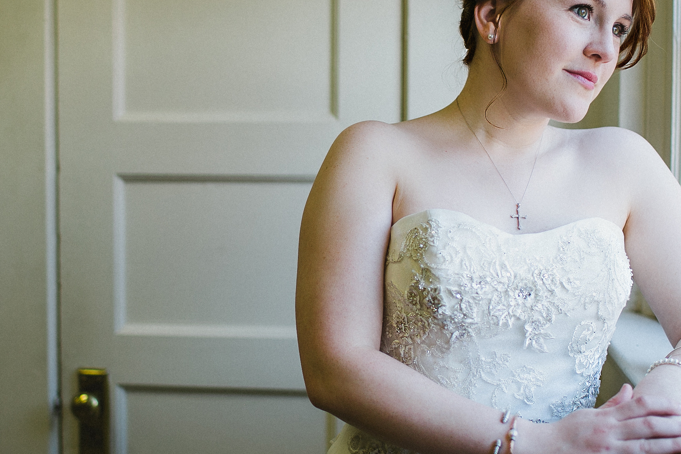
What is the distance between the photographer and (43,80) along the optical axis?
1612 millimetres

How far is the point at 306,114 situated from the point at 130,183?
0.47 meters

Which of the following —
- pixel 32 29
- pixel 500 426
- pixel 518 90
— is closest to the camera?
pixel 500 426

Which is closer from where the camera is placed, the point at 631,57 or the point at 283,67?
the point at 631,57

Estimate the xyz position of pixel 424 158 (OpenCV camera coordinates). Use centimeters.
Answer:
(13, -11, 108)

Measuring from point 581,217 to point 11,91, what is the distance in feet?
4.35

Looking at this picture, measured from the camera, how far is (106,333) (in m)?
1.71

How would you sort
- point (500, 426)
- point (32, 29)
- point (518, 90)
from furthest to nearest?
point (32, 29), point (518, 90), point (500, 426)

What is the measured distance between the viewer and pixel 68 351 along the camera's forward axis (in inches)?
67.6

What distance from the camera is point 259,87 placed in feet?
5.34

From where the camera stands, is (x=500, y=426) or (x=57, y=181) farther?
(x=57, y=181)

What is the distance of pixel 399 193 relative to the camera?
106 centimetres

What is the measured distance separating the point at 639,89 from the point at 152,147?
112 centimetres

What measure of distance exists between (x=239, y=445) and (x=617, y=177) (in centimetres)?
111

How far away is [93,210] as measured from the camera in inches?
65.9

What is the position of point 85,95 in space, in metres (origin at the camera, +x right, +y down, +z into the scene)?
(-0.62, -0.32, 1.64)

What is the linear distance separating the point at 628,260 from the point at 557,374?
23cm

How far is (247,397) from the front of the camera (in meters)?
1.71

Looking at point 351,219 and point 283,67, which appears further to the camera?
point 283,67

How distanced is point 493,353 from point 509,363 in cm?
3

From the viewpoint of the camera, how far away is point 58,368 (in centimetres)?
173

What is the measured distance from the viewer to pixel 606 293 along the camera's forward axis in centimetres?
101

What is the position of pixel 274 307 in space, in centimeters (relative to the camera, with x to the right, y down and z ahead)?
(-16, 19, 168)
